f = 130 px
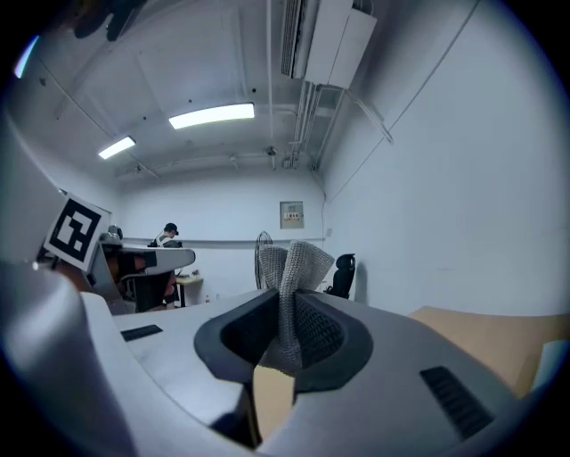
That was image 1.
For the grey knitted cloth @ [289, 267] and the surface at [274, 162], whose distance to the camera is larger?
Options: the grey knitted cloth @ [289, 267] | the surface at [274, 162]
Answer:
the surface at [274, 162]
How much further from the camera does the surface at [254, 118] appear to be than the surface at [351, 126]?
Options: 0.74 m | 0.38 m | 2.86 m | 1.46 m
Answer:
0.38 m
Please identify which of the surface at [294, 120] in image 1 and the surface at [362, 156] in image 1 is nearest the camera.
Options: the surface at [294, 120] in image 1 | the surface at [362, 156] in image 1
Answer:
the surface at [362, 156] in image 1
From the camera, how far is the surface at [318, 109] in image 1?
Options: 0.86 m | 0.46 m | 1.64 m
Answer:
1.64 m
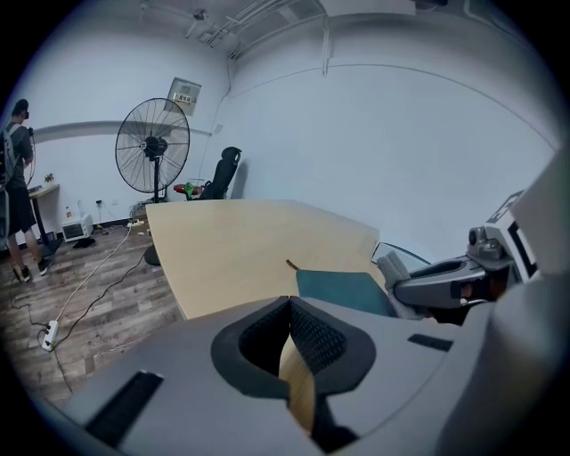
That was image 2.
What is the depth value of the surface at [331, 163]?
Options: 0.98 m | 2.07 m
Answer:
0.98 m
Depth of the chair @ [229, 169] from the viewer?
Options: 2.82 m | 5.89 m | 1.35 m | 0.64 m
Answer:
1.35 m
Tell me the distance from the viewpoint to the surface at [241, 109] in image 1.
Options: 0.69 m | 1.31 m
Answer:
1.31 m
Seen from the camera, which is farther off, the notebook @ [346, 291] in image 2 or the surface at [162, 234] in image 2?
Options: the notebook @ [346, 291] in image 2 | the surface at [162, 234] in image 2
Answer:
the surface at [162, 234] in image 2
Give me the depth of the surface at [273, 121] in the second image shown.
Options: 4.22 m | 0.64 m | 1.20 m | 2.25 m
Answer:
1.20 m
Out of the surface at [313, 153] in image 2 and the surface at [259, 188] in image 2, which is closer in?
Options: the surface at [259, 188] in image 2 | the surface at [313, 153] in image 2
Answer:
the surface at [313, 153] in image 2
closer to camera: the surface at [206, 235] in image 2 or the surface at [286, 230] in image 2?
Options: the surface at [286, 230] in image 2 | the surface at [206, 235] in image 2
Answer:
the surface at [206, 235] in image 2
